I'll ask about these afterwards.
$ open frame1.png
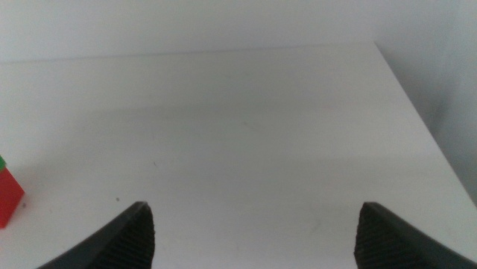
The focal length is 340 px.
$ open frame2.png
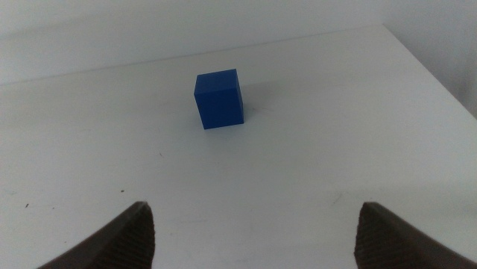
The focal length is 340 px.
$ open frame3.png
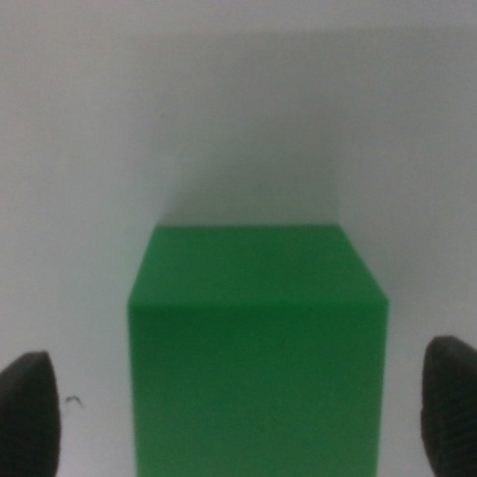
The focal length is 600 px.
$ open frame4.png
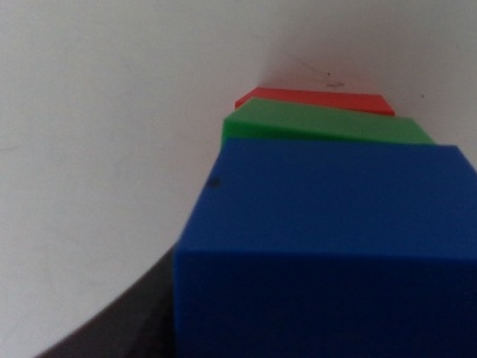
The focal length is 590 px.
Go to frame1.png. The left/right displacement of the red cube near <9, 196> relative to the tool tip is 10.0 inches left.
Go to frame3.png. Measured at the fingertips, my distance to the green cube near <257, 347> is 0.4 inches.
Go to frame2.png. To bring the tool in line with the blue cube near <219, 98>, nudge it left.
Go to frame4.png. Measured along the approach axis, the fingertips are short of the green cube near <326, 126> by 1.7 inches.
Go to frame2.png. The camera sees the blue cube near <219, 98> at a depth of 15.7 inches.
